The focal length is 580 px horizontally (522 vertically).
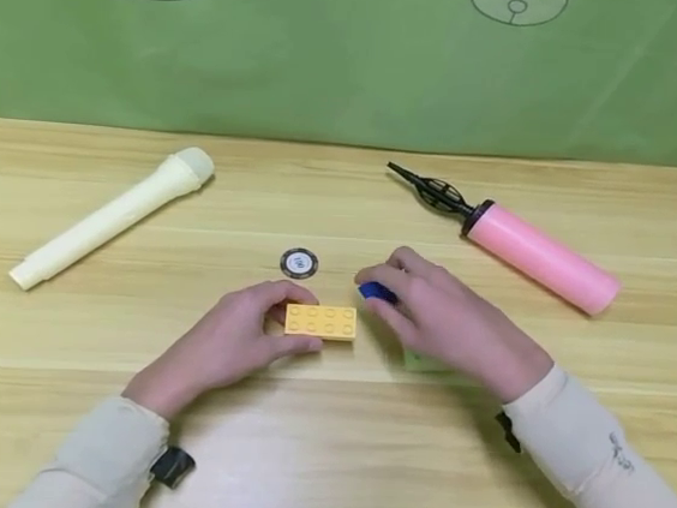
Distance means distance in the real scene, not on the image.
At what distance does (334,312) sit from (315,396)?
8.6cm

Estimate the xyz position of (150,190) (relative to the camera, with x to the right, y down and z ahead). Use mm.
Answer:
(-195, -74, 597)

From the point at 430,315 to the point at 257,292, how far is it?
14.5cm

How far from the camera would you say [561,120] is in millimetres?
656

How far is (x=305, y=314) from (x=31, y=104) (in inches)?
15.67

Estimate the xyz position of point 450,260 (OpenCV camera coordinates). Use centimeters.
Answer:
(12.2, 0.7, 63.1)

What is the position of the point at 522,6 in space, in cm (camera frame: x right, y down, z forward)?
(16.4, -24.5, 50.5)

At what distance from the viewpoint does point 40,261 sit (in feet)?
1.803

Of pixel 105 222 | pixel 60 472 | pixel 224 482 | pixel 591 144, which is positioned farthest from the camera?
pixel 591 144

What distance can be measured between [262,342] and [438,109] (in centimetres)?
35.2

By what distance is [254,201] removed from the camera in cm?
64.4

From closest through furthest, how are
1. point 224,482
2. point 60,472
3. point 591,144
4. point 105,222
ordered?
1. point 60,472
2. point 224,482
3. point 105,222
4. point 591,144

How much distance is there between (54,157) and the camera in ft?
2.103

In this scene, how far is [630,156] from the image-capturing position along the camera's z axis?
2.380ft

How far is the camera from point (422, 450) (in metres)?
0.524

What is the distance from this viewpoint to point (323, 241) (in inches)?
24.80

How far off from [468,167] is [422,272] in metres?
0.271

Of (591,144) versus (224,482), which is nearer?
(224,482)

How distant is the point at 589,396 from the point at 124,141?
0.553 m

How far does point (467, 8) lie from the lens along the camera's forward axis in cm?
51.1

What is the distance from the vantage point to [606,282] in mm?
583

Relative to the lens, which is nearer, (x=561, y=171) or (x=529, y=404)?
(x=529, y=404)
